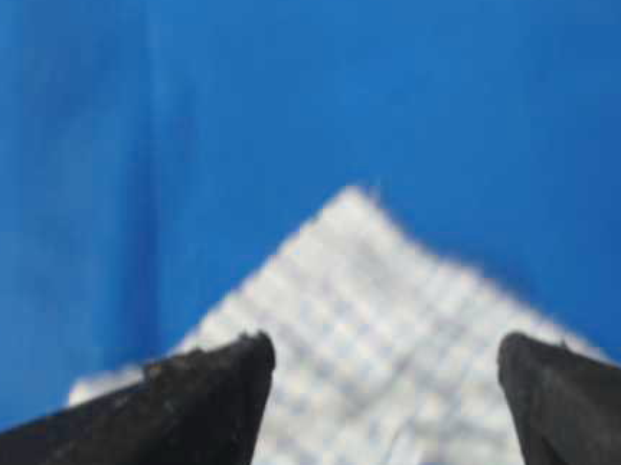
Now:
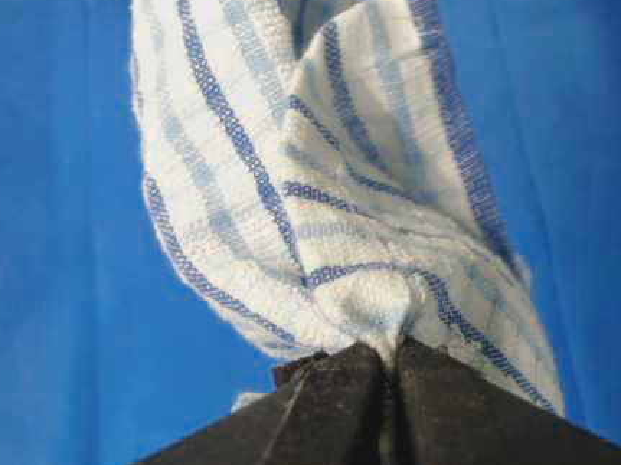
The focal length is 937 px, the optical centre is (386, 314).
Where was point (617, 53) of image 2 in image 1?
out of view
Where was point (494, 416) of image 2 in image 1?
on the gripper
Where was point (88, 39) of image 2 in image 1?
out of view
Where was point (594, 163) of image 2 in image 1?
out of view
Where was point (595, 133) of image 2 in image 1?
out of view
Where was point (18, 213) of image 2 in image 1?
out of view
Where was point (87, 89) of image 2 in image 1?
out of view
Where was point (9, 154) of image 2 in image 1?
out of view
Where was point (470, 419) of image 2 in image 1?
on the gripper
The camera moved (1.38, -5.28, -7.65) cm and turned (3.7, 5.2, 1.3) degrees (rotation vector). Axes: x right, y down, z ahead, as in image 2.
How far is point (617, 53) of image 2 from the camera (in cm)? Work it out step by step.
Match in image 1: out of view, so can't triangulate
Estimated depth ≈ 39.9 cm
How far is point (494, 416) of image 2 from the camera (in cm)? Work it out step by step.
Match in image 1: it moves with the camera, so can't triangulate
Estimated depth ≈ 10.0 cm
